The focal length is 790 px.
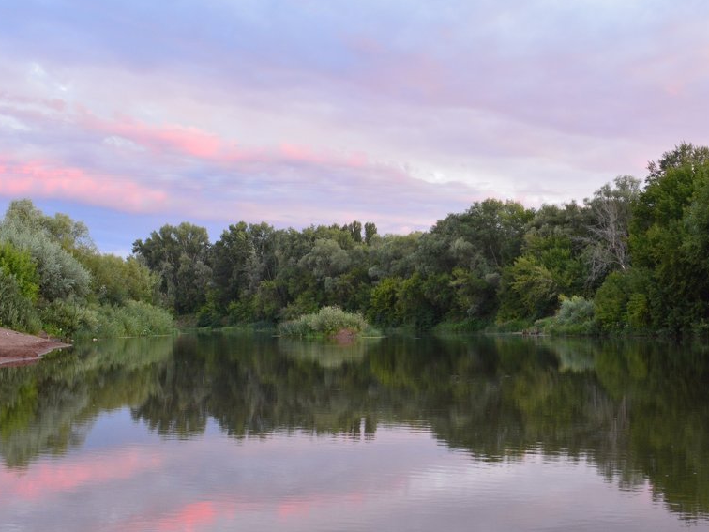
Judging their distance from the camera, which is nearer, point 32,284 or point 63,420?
point 63,420

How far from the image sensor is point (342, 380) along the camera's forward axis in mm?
19669

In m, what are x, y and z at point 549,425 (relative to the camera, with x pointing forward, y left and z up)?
(11.33, -2.82, -2.31)

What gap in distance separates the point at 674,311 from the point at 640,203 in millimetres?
10954

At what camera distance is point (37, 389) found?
55.5 ft

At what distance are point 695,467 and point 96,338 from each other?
43030 millimetres

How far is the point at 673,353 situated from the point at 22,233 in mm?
34615

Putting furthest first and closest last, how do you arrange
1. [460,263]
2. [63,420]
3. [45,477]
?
[460,263] → [63,420] → [45,477]

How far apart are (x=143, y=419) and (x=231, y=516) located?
6.50 meters

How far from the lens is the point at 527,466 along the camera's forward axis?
846 cm

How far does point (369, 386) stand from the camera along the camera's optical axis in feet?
59.4

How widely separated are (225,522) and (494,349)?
1168 inches

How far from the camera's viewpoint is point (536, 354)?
98.3 feet

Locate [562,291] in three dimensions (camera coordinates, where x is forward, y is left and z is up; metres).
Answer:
(59.88, -15.97, -1.95)

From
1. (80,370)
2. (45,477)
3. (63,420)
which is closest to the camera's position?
(45,477)

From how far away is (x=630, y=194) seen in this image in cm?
5789

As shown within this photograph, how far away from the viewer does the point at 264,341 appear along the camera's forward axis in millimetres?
53851

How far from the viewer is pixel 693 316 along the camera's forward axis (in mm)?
41367

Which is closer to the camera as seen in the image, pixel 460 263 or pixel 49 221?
pixel 49 221

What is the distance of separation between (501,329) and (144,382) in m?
49.9

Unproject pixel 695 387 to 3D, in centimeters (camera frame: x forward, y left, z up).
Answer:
(1583, -700, -251)

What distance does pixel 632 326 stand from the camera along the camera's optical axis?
148 feet

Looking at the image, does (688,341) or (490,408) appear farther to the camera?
(688,341)
